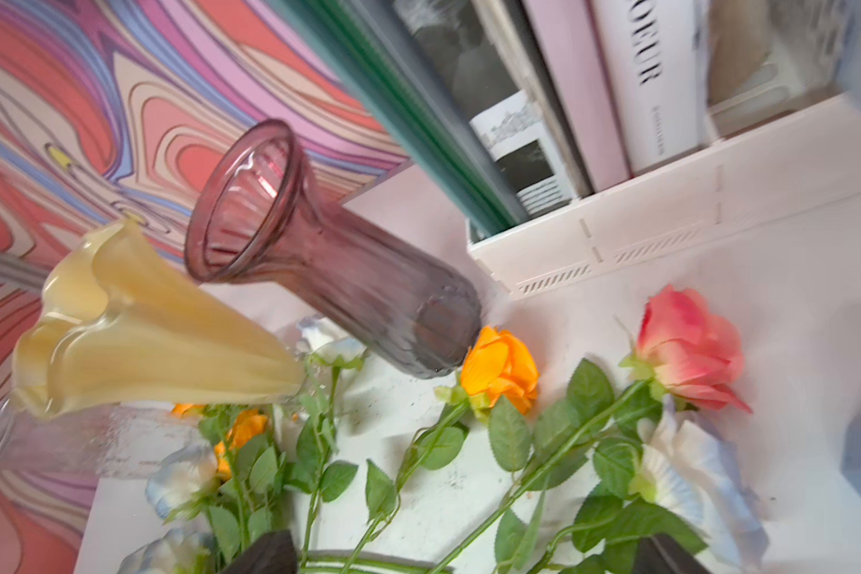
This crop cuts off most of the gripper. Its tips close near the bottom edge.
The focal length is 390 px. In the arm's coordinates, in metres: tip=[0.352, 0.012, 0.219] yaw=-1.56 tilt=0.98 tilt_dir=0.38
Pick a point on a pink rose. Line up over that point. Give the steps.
Pink rose: pixel (689, 343)
Spot straight below the gripper: (609, 537)
Gap right in the image ~ 0.063 m
Gap up in the image ~ 0.099 m
Image right, in the arm's axes = (cos(yaw), sin(yaw)) = (cos(-1.56), sin(-1.56)) = (0.011, -1.000)
Image up, in the arm's axes = (-sin(yaw), cos(yaw)) = (1.000, 0.011)
Move = gap right * image right + gap up * image up = 0.063 * (0.011, -1.000) + 0.099 * (1.000, 0.011) = (0.100, -0.062) m
Goal = tip + move = (0.352, 0.012) + (0.100, -0.062) = (0.452, -0.050) m
Length of the move = sqrt(0.100**2 + (-0.062)**2) = 0.118 m
Lined up before moving (within 0.02 m)? 0.118 >= 0.02, so no
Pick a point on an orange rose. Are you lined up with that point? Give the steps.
Orange rose: pixel (500, 370)
Spot straight below the gripper: (609, 537)
Gap right in the image ~ -0.066 m
Gap up in the image ~ 0.108 m
Image right, in the arm's axes = (cos(yaw), sin(yaw)) = (cos(-1.56), sin(-1.56)) = (0.011, -1.000)
Image up, in the arm's axes = (-sin(yaw), cos(yaw)) = (1.000, 0.011)
Move = gap right * image right + gap up * image up = -0.066 * (0.011, -1.000) + 0.108 * (1.000, 0.011) = (0.107, 0.067) m
Goal = tip + move = (0.352, 0.012) + (0.107, 0.067) = (0.459, 0.079) m
Length of the move = sqrt(0.107**2 + 0.067**2) = 0.126 m
Lined up (within 0.02 m)? 0.126 >= 0.02, so no
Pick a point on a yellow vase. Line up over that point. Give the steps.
Yellow vase: pixel (133, 336)
Spot straight below the gripper: (609, 537)
Gap right in the image ~ -0.277 m
Gap up in the image ~ 0.116 m
Image right, in the arm's axes = (cos(yaw), sin(yaw)) = (cos(-1.56), sin(-1.56)) = (0.011, -1.000)
Image up, in the arm's axes = (-sin(yaw), cos(yaw)) = (1.000, 0.011)
Move = gap right * image right + gap up * image up = -0.277 * (0.011, -1.000) + 0.116 * (1.000, 0.011) = (0.113, 0.278) m
Goal = tip + move = (0.352, 0.012) + (0.113, 0.278) = (0.465, 0.290) m
Length of the move = sqrt(0.113**2 + 0.278**2) = 0.300 m
Lined up before moving (within 0.02 m)? 0.300 >= 0.02, so no
